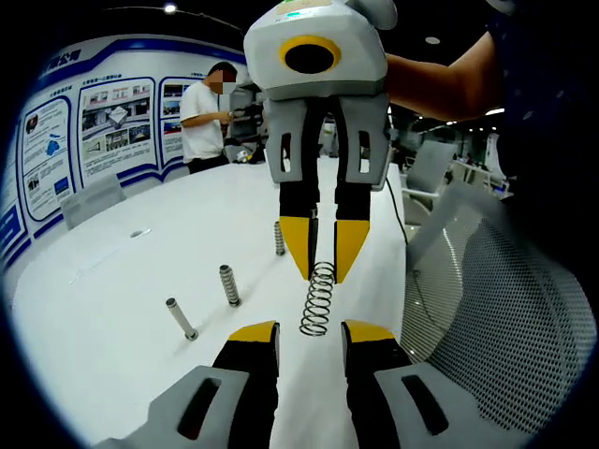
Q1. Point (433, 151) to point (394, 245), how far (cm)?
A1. Roughly 127.2 centimetres.

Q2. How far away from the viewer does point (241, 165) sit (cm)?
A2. Roughly 121.4 centimetres.

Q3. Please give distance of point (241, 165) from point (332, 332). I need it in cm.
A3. Roughly 123.7 centimetres.

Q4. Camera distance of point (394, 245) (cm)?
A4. Roughly 35.7 centimetres.

